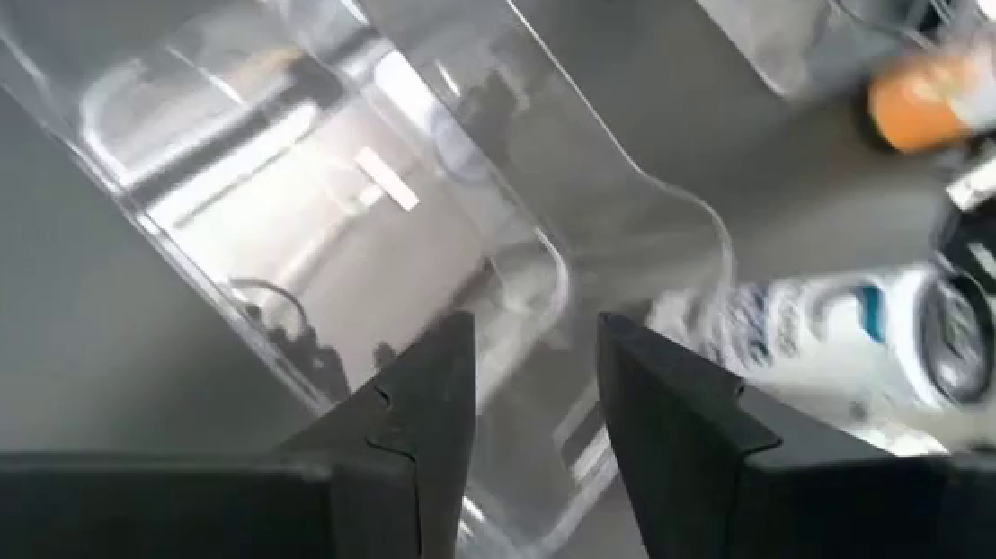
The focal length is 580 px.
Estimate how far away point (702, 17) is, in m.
0.405
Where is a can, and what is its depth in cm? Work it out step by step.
Pixel: (975, 85)
Edge pixels: (957, 44), (995, 128)
Size in pixels = sqrt((995 - 957)**2 + (128 - 44)**2) = 92 px
Real size ~ 6.9 cm
Depth = focal length * real size / size in pixels = 580 * 6.9 / 92 = 43.5 cm
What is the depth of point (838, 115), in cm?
45.8
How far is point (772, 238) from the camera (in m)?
0.403
